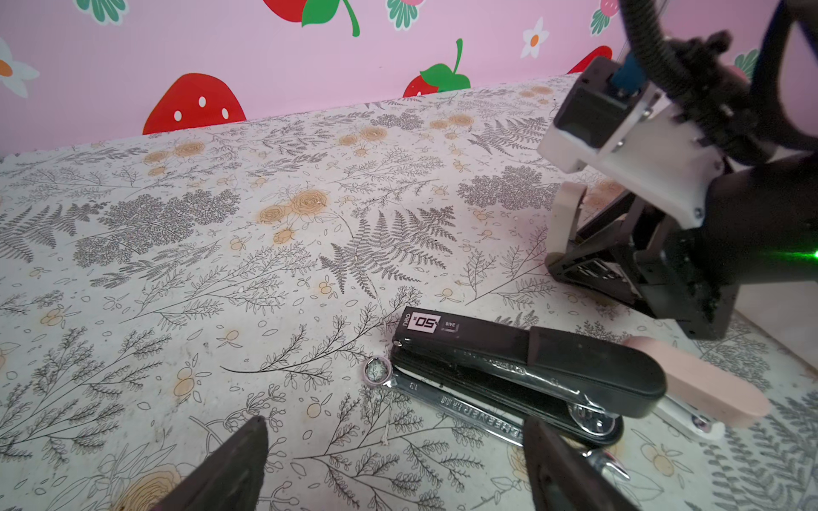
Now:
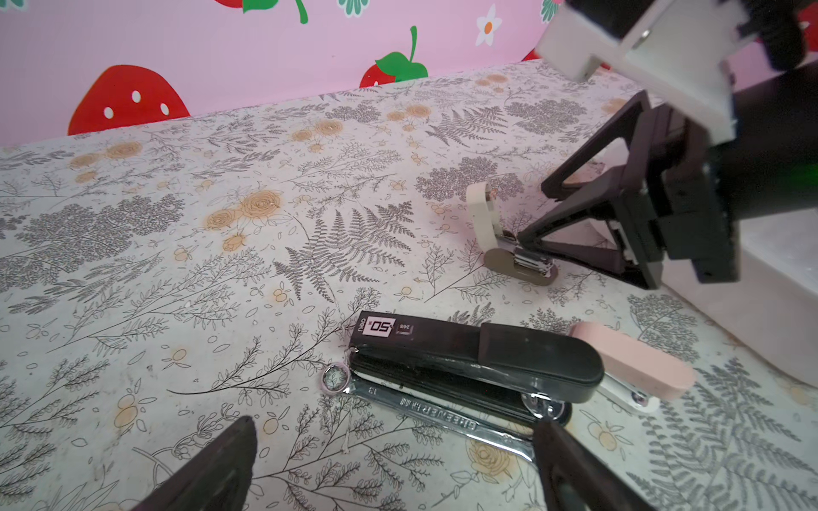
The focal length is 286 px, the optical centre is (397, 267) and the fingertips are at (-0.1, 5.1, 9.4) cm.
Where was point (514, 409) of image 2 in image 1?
[560, 420]
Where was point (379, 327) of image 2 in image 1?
[424, 323]
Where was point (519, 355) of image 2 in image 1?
[572, 361]
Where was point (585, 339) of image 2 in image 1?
[645, 351]
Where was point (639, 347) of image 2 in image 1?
[703, 366]
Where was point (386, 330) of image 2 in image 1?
[431, 326]
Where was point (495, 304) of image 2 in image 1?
[539, 312]
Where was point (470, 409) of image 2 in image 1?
[513, 414]
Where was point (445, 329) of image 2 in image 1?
[491, 330]
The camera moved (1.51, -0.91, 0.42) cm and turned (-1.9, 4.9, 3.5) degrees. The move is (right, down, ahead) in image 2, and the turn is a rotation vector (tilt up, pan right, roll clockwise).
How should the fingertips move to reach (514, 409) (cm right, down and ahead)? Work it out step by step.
Match in image 1: (560, 420)
Lens distortion: small
With the camera's turn undone = (560, 420) rotated by (1.9, -4.9, -3.5) degrees = (535, 393)
Shift in x = 535 - 514 = 21 px
Pixels from centre = 535 - 397 = 138 px
Depth = (focal length * move right - pixels from centre * move ahead) / shift = (286 * 1.51 - 138 * 0.42) / 21 = (431.86 - 57.96) / 21 = 373.9 / 21 = 17.8 cm
Right of the camera ~ 7.3 cm
Down from the camera ~ 8.3 cm
Offset = (right, down, depth) - fingertips = (7.3, 8.3, 17.8) - (-0.1, 5.1, 9.4) = (7.4, 3.2, 8.4) cm
Would the fingertips close on that exact spot? no
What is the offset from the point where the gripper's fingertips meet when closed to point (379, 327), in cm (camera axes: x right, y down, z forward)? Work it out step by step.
Match in image 1: (424, 323)
Lens distortion: small
With the camera's turn undone = (424, 323) rotated by (1.9, -4.9, -3.5) degrees = (402, 312)
Shift in x = 402 - 379 = 23 px
Pixels from centre = 402 - 397 = 5 px
Depth = (focal length * move right - pixels from centre * move ahead) / shift = (286 * 1.51 - 5 * 0.42) / 23 = (431.86 - 2.1) / 23 = 429.76 / 23 = 18.7 cm
Right of the camera ~ -1.2 cm
Down from the camera ~ 3.7 cm
Offset = (right, down, depth) - fingertips = (-1.2, 3.7, 18.7) - (-0.1, 5.1, 9.4) = (-1.1, -1.4, 9.3) cm
Would the fingertips close on that exact spot? no
